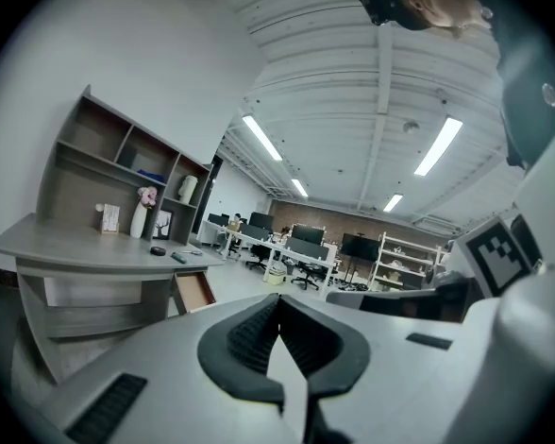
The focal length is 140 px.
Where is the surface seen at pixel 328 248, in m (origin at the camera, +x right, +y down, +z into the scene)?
(0.894, 0.467, 2.371)

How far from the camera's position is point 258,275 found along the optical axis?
300.4 centimetres

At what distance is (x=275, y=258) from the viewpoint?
11.220ft

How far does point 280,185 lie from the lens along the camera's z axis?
4885 millimetres

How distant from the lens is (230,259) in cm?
367.3

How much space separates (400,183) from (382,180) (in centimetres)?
44.5

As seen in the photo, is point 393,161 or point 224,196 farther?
point 224,196

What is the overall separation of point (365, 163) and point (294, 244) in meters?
2.265

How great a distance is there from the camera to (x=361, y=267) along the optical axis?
4.320 meters

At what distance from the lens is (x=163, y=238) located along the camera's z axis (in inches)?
31.23

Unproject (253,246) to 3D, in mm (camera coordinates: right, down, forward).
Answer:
(-622, 622, 3607)

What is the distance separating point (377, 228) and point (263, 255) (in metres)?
4.012

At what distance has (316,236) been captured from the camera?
8.369ft

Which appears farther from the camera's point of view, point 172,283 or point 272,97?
point 272,97

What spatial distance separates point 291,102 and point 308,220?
13.089 ft

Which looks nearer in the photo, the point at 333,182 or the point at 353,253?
the point at 333,182

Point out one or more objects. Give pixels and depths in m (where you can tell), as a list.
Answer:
- drawer [193, 290]: 0.642 m
- desk [89, 247]

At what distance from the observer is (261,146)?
3.191 meters
